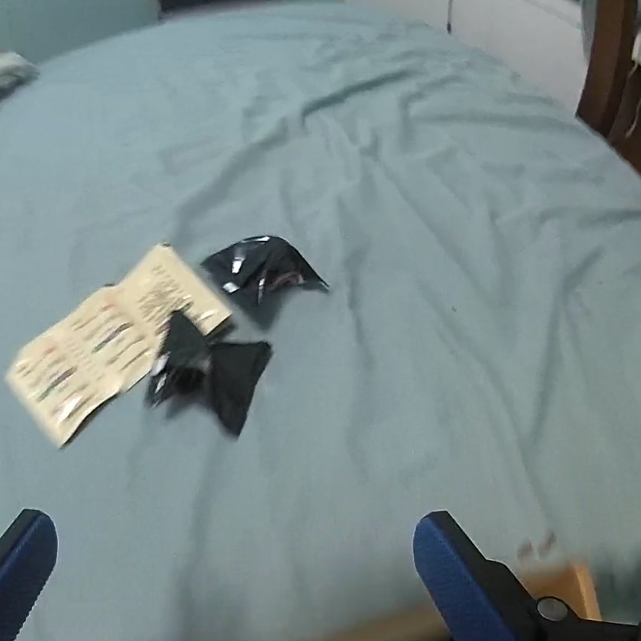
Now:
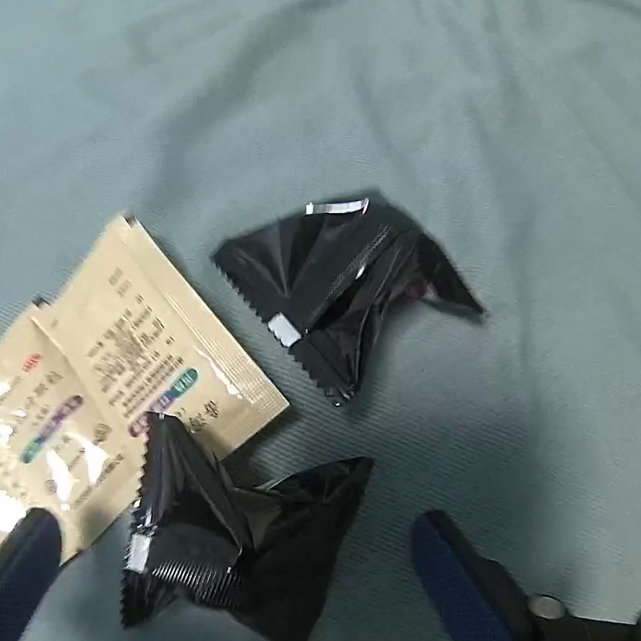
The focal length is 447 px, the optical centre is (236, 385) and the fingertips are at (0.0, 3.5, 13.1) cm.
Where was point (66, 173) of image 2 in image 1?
[126, 226]
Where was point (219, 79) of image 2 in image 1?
[212, 187]
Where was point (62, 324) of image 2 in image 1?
[123, 292]
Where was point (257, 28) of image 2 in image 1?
[234, 158]
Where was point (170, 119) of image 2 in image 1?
[186, 205]
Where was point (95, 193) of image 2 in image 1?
[144, 236]
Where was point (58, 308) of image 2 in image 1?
[121, 286]
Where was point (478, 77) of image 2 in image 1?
[349, 184]
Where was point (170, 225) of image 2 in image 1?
[183, 251]
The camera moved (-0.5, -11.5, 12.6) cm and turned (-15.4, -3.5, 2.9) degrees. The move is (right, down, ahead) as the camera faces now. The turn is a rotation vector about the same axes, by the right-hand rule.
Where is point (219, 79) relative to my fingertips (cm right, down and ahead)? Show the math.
In image 1: (212, 187)
Lens distortion: too large to triangulate
Estimated depth ≈ 15.8 cm
Right of the camera ≈ -0.7 cm
Down from the camera ≈ -13.1 cm
From the fingertips = (right, down, depth) − fingertips = (-0.7, -13.1, 15.8) − (0.0, 3.5, 13.1) = (-0.7, -16.6, 2.7) cm
Between the fingers? no
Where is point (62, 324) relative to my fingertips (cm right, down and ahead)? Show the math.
In image 1: (123, 292)
Lens distortion: small
With the camera's turn undone = (123, 292) rotated by (15.4, 3.5, -2.9) degrees = (134, 164)
Shift in y = 164 − 324 = -160 px
Pixels from centre = 164 − 385 = -221 px
Depth = (focal length × move down − pixels from centre × move ahead) ÷ shift = (447 × (-11.5) − (-221) × 12.6) ÷ (-160) = (-5140.5 − (-2784.6)) ÷ (-160) = -2355.9 ÷ (-160) = 14.7 cm
Right of the camera ≈ -6.1 cm
Down from the camera ≈ -2.2 cm
From the fingertips = (right, down, depth) − fingertips = (-6.1, -2.2, 14.7) − (0.0, 3.5, 13.1) = (-6.1, -5.7, 1.6) cm
Between the fingers? no
